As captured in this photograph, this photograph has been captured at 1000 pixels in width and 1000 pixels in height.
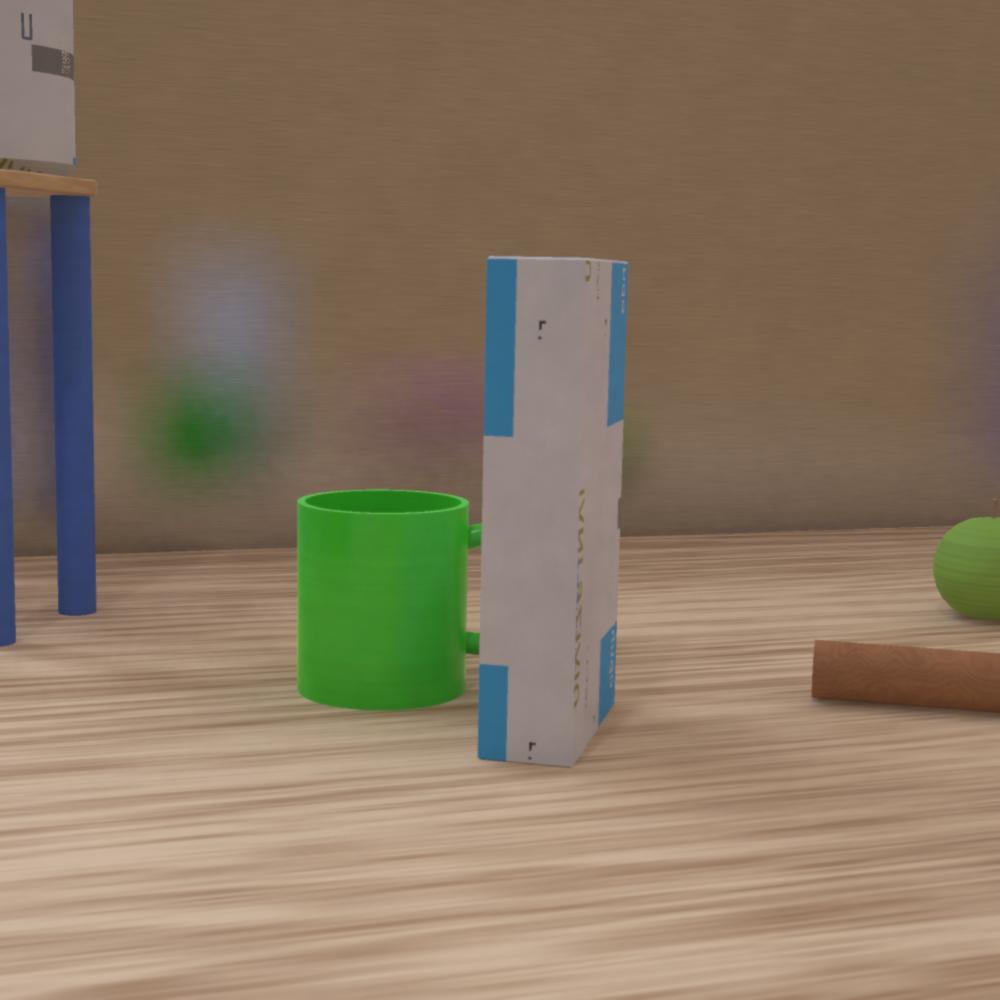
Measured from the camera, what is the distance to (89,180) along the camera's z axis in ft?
2.55

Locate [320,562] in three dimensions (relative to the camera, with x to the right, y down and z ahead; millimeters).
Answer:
(-74, 26, 646)

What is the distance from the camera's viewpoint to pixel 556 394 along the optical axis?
21.93 inches

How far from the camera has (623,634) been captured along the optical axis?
794 millimetres

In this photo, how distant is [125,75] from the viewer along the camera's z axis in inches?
37.45

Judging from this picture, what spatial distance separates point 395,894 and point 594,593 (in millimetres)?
178

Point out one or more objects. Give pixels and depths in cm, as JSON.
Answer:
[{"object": "box", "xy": [550, 504], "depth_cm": 56.3}]

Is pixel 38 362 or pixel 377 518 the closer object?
pixel 377 518

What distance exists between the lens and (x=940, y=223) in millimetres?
1135

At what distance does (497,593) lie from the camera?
1.877 ft

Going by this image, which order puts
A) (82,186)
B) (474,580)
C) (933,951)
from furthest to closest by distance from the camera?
1. (474,580)
2. (82,186)
3. (933,951)

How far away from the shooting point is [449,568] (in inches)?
25.68

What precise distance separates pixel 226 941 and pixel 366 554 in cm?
23.7

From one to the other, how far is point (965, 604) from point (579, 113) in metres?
0.42

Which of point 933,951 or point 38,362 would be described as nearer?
point 933,951

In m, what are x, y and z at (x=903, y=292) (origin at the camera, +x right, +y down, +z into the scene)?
(0.292, -0.150, 1.134)

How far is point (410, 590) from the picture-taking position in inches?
25.25

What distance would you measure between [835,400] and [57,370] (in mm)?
574
